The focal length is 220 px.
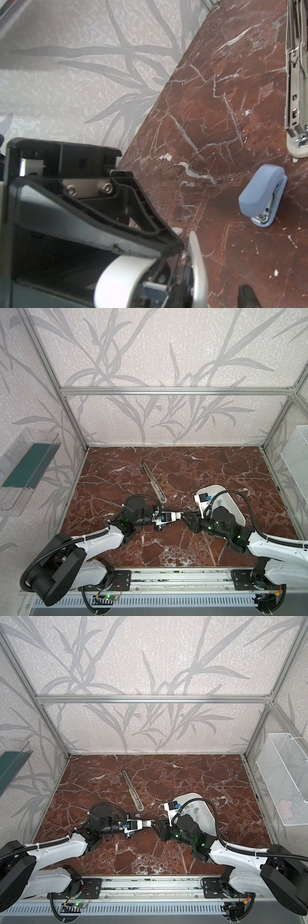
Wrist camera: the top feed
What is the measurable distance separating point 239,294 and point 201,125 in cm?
35.8

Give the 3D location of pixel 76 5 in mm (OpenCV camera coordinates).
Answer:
(-174, -336, 626)

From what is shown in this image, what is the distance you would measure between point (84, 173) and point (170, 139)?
1.129 feet

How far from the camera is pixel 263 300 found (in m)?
0.186

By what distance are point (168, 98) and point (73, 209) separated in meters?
0.527

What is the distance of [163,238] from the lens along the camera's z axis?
10.4 cm

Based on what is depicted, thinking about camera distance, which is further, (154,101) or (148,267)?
(154,101)

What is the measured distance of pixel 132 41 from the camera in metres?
0.684

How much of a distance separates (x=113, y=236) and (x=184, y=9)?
778mm

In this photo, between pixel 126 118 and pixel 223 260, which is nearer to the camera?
pixel 223 260

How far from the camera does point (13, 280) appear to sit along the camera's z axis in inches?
5.13

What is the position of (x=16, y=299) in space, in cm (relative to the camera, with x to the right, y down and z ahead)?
(-6.5, 6.8, 12.8)

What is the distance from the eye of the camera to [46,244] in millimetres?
139

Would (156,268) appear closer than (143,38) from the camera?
Yes

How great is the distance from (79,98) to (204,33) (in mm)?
377

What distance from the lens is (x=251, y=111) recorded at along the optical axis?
1.055 feet

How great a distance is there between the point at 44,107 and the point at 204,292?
25.15 inches

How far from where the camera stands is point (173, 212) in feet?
1.178

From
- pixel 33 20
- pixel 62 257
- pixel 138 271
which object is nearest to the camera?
pixel 138 271

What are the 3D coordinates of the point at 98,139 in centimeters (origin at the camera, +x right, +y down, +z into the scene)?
(-14.6, -3.6, 69.7)

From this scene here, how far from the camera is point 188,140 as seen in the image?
1.406ft

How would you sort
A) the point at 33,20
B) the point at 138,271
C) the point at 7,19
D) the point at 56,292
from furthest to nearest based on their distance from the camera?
the point at 33,20
the point at 7,19
the point at 56,292
the point at 138,271

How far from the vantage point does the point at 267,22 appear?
40.4 cm
